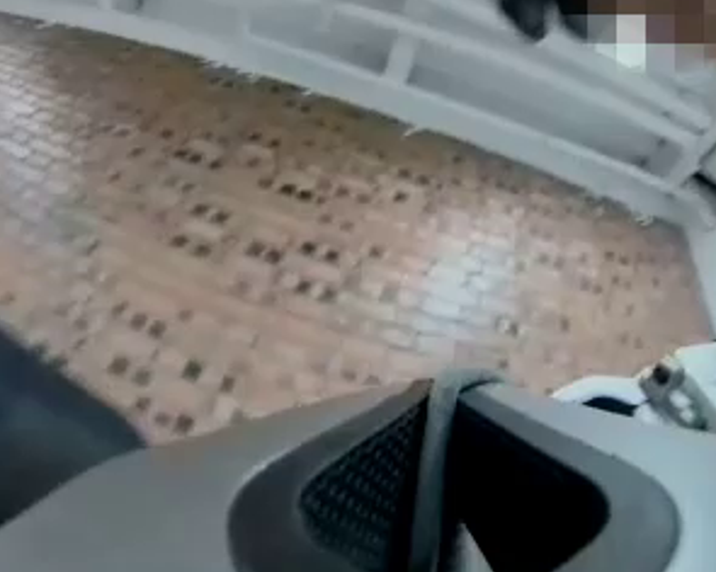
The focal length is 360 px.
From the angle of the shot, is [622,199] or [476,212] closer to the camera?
[476,212]

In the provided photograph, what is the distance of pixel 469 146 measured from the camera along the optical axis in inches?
56.75

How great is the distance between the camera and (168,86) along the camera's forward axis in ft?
4.397

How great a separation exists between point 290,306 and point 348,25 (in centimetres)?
142.7

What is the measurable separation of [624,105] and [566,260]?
2.633 feet

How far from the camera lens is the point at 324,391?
3.006 feet

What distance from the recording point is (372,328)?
1.009 m

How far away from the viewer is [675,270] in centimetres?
128.6

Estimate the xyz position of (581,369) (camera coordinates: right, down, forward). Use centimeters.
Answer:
(67.8, 29.0, 101.9)

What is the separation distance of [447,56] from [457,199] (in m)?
0.883

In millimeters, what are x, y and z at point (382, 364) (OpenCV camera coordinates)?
(60, 206, 967)

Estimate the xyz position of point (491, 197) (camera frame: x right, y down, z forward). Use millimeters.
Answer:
(509, -334, 1309)

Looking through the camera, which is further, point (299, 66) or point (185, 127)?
point (299, 66)

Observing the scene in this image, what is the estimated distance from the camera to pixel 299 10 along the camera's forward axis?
1.539 metres

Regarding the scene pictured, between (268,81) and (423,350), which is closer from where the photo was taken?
(423,350)

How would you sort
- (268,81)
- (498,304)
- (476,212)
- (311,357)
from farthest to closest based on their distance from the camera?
(268,81) > (476,212) > (498,304) > (311,357)

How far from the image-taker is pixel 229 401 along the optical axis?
87.4 centimetres

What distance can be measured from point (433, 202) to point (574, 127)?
1132 mm

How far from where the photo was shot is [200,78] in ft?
4.568

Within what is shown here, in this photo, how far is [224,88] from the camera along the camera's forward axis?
138.5 centimetres

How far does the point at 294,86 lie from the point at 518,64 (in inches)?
38.48

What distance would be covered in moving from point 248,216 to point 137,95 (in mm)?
804

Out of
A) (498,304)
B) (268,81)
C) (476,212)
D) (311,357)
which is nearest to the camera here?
(311,357)
